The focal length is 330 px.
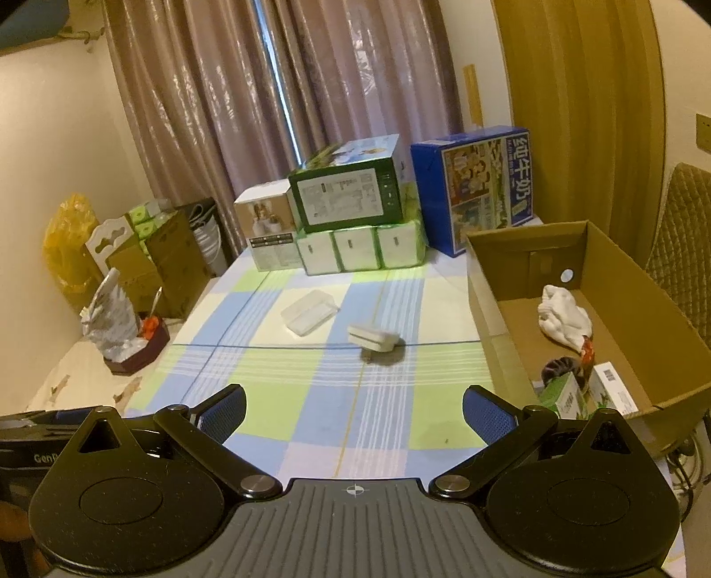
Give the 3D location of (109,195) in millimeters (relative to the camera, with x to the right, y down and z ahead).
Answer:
(-1458, -675, 1522)

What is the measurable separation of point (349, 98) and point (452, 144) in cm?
107.9

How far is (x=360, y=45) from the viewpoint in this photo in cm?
114.7

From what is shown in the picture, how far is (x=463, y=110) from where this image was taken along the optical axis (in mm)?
1209

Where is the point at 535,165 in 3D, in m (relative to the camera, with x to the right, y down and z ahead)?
(0.447, -0.352, 0.680)

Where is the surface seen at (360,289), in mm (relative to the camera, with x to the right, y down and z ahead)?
(13, -35, 636)

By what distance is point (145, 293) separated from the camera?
3.962 feet

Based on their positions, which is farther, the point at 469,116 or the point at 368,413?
the point at 469,116

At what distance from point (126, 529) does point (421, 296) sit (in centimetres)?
56.5

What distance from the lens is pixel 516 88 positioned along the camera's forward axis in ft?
1.899

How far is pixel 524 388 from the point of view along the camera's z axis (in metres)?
0.242

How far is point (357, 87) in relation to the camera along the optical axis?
128.9cm

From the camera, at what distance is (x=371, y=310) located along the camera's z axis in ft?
1.890

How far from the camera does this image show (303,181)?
0.591 m

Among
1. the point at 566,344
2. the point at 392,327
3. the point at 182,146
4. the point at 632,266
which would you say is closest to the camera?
the point at 632,266

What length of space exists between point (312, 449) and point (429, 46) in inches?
61.88

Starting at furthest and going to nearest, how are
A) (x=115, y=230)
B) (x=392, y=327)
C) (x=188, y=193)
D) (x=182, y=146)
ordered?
(x=188, y=193) > (x=182, y=146) > (x=115, y=230) > (x=392, y=327)

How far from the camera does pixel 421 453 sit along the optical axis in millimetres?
343

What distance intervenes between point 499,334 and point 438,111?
137.8 centimetres

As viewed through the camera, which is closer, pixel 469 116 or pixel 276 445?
pixel 276 445

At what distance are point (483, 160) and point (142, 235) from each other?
1.484 metres

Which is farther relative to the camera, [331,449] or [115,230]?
[115,230]

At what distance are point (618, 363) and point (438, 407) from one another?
268 millimetres
